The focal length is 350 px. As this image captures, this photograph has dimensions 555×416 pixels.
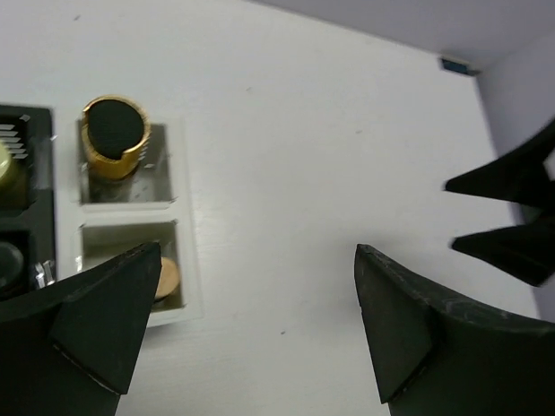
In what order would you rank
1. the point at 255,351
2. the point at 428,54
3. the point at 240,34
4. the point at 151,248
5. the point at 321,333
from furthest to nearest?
the point at 428,54 > the point at 240,34 > the point at 321,333 > the point at 255,351 > the point at 151,248

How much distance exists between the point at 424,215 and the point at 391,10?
0.377 m

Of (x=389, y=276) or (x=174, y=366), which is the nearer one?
(x=389, y=276)

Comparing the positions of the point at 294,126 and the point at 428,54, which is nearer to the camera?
the point at 294,126

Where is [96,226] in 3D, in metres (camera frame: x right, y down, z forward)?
(-0.144, 0.015, 0.275)

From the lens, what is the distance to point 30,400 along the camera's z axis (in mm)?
70

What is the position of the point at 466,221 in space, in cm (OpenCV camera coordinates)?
(36.6, 2.5, 68.7)

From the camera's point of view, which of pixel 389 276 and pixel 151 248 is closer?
pixel 389 276

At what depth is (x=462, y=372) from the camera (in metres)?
0.066

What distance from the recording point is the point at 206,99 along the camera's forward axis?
19.50 inches

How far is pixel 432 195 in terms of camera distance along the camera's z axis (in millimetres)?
659

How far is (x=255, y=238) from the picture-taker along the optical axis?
477 mm

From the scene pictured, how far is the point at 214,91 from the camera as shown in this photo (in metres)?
0.505

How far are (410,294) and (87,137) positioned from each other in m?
0.226

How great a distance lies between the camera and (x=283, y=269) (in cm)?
48.4

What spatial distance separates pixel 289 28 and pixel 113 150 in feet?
1.553

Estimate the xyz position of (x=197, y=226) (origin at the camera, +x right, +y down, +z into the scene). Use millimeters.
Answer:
(-101, 23, 445)

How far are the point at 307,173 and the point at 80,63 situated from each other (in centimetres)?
33.8

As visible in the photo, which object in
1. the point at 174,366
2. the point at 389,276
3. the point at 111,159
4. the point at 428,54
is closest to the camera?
the point at 389,276

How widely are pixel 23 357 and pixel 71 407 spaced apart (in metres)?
0.026

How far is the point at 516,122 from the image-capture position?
0.812 m

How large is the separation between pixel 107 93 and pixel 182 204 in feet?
0.748

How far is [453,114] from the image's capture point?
0.754 m
